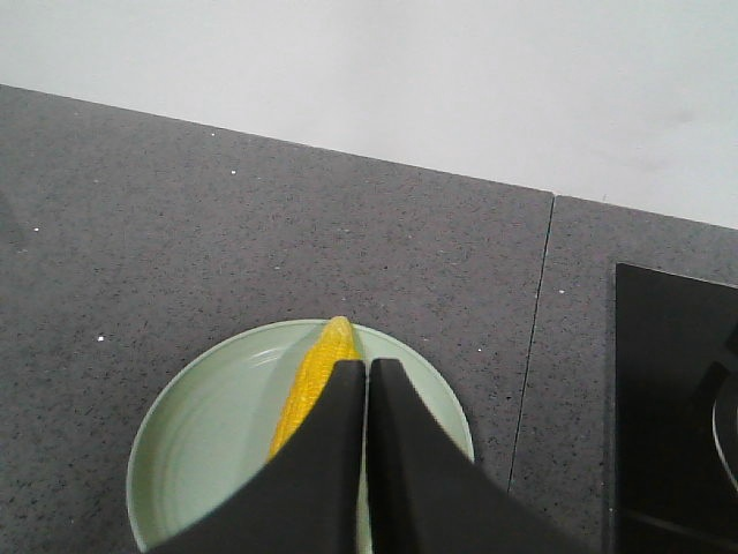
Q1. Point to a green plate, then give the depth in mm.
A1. (x=208, y=428), 360 millimetres

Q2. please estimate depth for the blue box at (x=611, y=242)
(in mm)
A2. No blue box visible.

